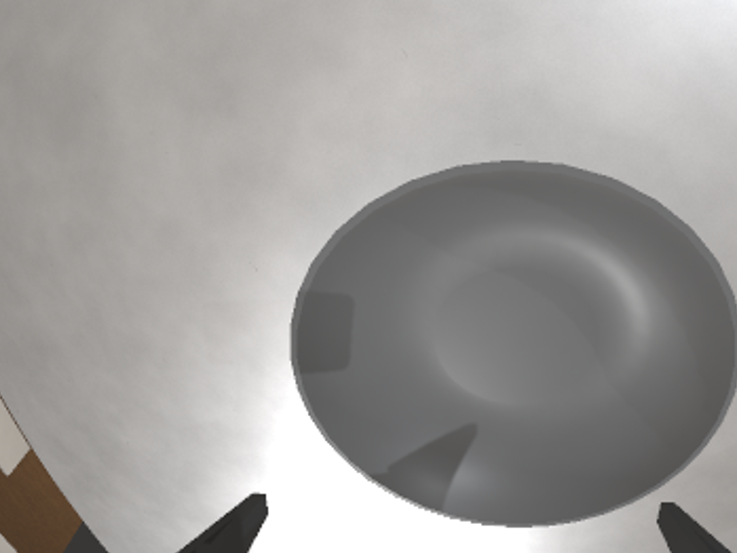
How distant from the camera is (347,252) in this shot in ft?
0.597

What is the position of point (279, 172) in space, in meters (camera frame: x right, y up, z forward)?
(-0.038, 0.044, 0.207)

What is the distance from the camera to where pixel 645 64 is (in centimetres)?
14.8

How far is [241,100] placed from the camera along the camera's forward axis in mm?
197

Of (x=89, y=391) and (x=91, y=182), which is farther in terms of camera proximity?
(x=89, y=391)

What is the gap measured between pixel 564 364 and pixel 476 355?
0.041m

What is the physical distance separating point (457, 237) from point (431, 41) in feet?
0.248

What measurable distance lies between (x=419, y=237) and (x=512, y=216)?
0.118 feet

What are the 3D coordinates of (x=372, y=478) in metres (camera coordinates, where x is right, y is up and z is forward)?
(0.000, -0.095, 0.225)

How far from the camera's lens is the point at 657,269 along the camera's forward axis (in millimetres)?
165

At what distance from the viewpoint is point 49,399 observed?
354mm

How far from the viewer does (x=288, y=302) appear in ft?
0.781

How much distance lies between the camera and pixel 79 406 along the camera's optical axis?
1.122 feet

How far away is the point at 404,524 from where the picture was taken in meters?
0.302

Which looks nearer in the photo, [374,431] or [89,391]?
[374,431]

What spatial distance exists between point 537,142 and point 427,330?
0.309 feet
